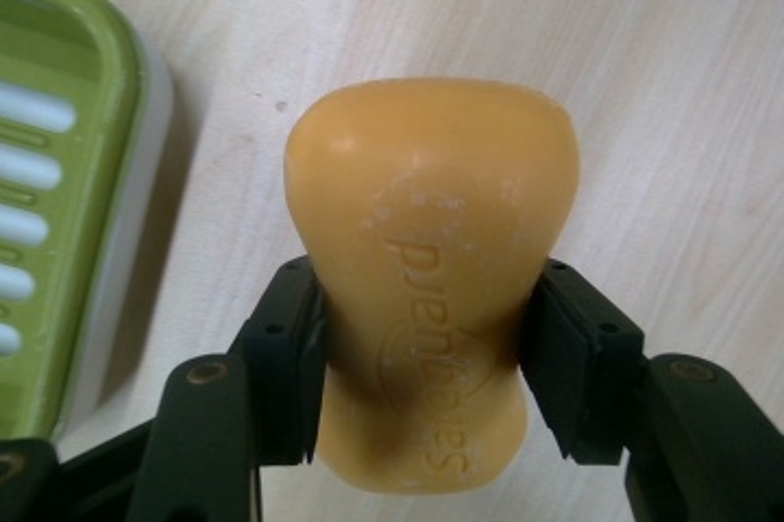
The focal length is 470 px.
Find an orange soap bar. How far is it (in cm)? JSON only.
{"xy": [432, 229], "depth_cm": 6.9}
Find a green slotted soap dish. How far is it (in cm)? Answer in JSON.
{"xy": [14, 218], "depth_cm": 14.0}
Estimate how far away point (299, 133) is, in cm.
7.4
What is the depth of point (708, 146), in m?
0.164
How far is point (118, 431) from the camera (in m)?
0.153
